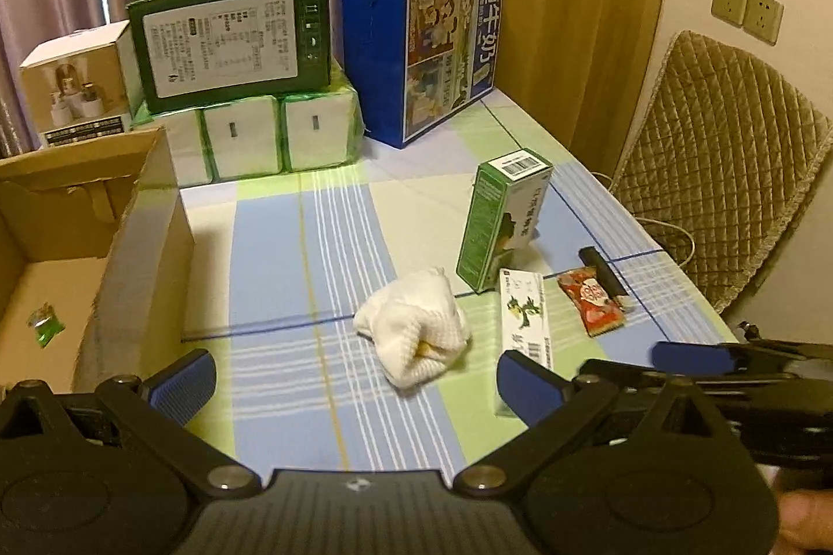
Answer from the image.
<question>With the gripper opened to 0.096 meters, will the cloth at pixel [415, 326] fit between the fingers?</question>
<answer>Yes.</answer>
<question>What's the camera depth reading for the blue box at pixel [422, 25]?</question>
<answer>Approximately 0.455 meters.</answer>
